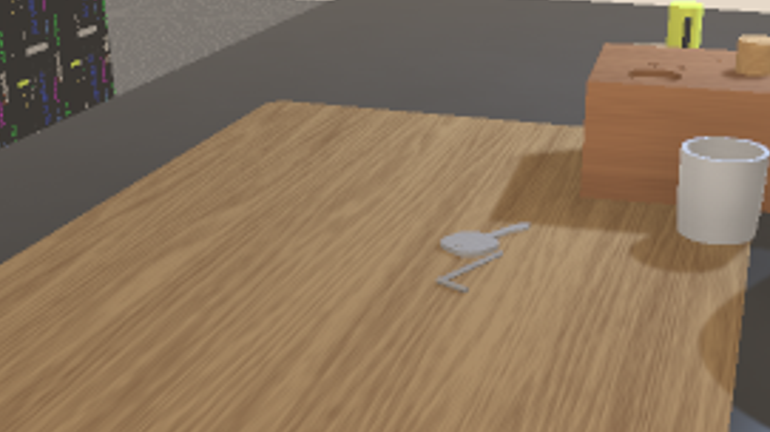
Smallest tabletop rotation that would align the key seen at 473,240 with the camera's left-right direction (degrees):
39
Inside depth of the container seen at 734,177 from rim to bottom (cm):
4
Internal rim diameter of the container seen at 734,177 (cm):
4
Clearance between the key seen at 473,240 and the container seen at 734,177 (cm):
8
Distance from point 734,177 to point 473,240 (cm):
14
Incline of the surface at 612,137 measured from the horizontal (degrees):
90
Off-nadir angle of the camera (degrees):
70
